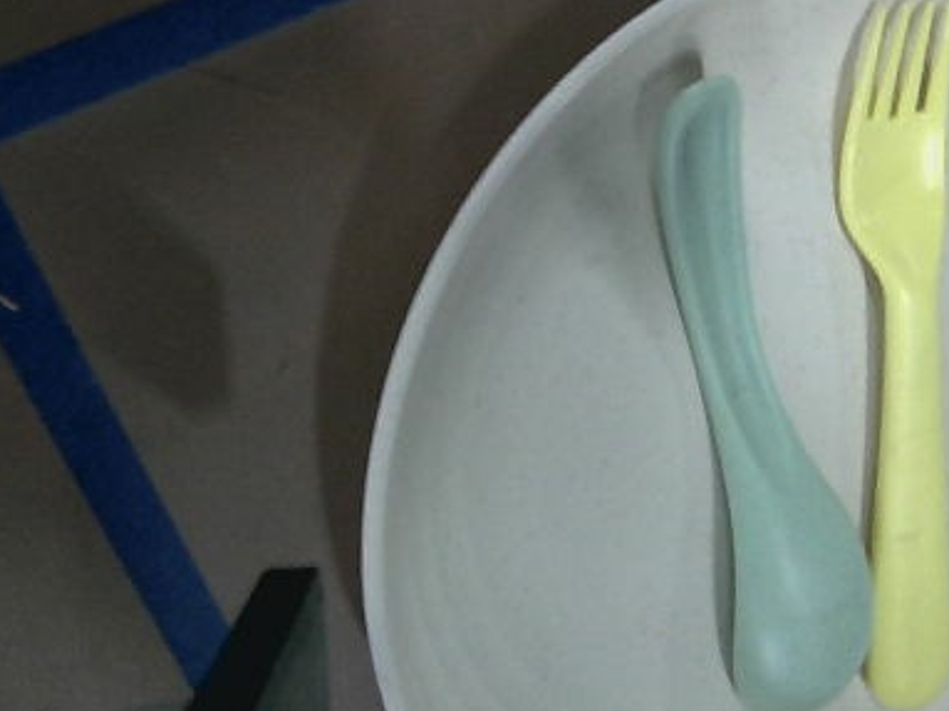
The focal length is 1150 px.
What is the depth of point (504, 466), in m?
0.219
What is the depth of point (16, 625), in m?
0.185
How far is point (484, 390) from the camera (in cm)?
21.5
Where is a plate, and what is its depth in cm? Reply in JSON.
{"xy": [553, 479], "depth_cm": 22.6}
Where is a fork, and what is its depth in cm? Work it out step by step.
Pixel: (905, 380)
Endpoints: (894, 707), (897, 1)
Apparent size = √((897 − 894)² + (707 − 1)²) = 706 px
Actual size ≈ 15.9 cm
Distance = focal length × actual size ÷ apparent size = 1150 × 15.9 ÷ 706 = 25.9 cm
